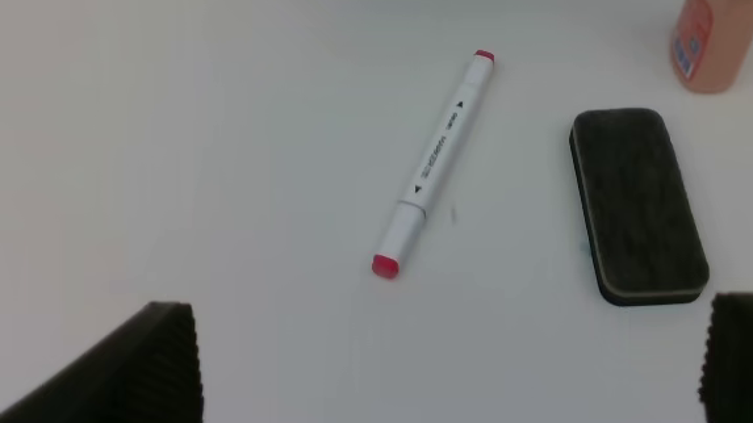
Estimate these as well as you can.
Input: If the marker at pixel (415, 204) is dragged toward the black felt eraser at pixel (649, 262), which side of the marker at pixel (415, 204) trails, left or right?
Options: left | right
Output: left
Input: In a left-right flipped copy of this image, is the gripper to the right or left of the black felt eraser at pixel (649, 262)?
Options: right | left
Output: right
